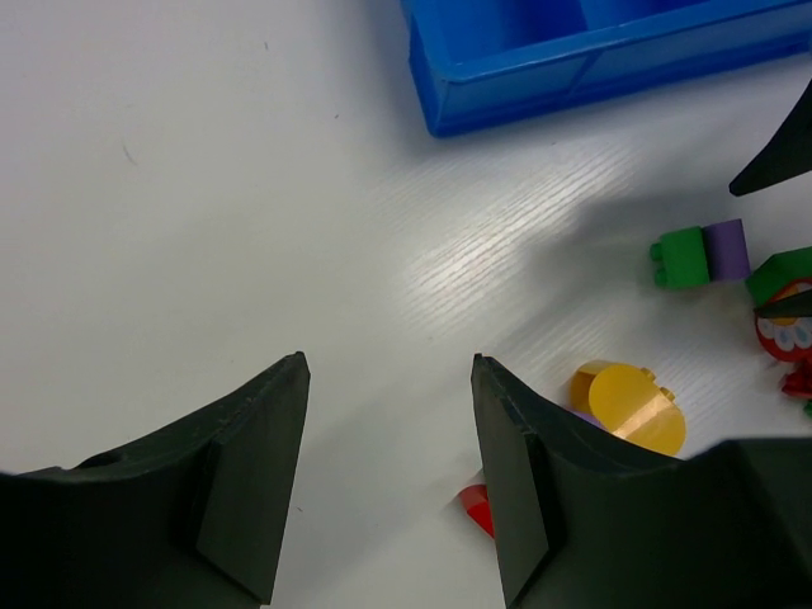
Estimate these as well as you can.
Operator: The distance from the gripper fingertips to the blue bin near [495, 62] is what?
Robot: 16.3 cm
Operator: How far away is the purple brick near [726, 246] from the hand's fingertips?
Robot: 21.6 cm
